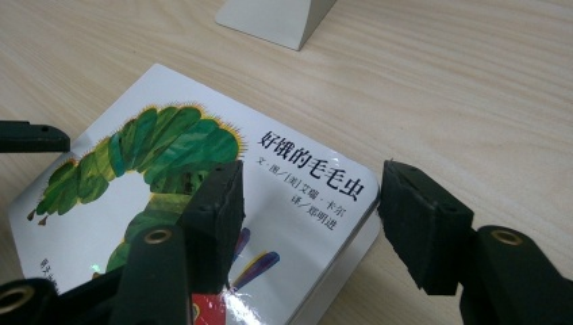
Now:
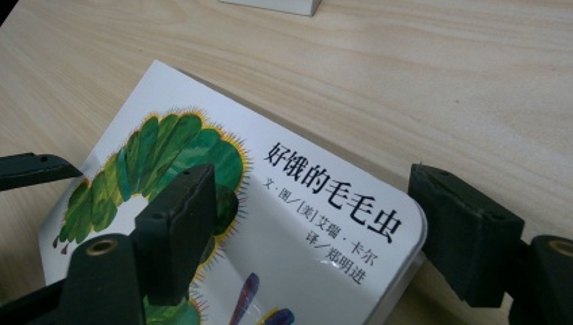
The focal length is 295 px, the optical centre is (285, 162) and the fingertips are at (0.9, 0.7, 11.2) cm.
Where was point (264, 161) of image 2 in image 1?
[257, 145]
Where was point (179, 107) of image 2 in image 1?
[178, 101]
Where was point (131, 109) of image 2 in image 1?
[129, 100]
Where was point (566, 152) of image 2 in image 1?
[466, 168]
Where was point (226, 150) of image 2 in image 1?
[223, 136]
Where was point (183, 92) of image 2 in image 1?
[183, 90]
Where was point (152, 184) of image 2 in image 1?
[148, 162]
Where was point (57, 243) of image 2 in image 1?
[33, 216]
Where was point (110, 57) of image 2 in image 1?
[99, 52]
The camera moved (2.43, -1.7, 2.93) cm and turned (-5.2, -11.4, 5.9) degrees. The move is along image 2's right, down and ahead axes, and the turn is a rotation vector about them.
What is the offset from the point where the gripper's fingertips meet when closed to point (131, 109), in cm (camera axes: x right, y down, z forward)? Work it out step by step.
In image 1: (129, 100)
Lens distortion: small
With the camera's turn undone = (129, 100) rotated by (5.2, 11.4, -5.9) degrees = (189, 90)
Disparity in x = 189 - 131 = 58 px
Pixels from centre = 189 - 285 = -96 px
Depth = (focal length * move right - pixels from centre * move ahead) / disparity = (295 * 2.43 - (-96) * 2.93) / 58 = (716.85 - (-281.28)) / 58 = 998.13 / 58 = 17.2 cm
Right of the camera = (x - centre x) * depth / focal length = (131 - 285) * 17.2 / 295 = -9.0 cm
Down from the camera = (y - centre y) * depth / focal length = (109 - 162) * 17.2 / 295 = -3.1 cm
Offset = (right, down, depth) - fingertips = (-9.0, -3.1, 17.2) - (0.9, 0.7, 11.2) = (-9.9, -3.8, 6.0) cm
Would closing now pinch that exact spot? no
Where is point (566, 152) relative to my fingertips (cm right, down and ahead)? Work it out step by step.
In image 1: (466, 168)
Lens distortion: small
With the camera's turn undone = (466, 168) rotated by (5.2, 11.4, -5.9) degrees = (559, 115)
Disparity in y = 115 - 152 = -37 px
Pixels from centre = 115 - 162 = -47 px
Depth = (focal length * move down - pixels from centre * move ahead) / disparity = (295 * (-1.7) - (-47) * 2.93) / (-37) = (-501.5 - (-137.71)) / (-37) = -363.79 / (-37) = 9.8 cm
Right of the camera = (x - centre x) * depth / focal length = (566 - 285) * 9.8 / 295 = 9.3 cm
Down from the camera = (y - centre y) * depth / focal length = (152 - 162) * 9.8 / 295 = -0.3 cm
Offset = (right, down, depth) - fingertips = (9.3, -0.3, 9.8) - (0.9, 0.7, 11.2) = (8.4, -1.0, -1.4) cm
Would closing now pinch that exact spot? no
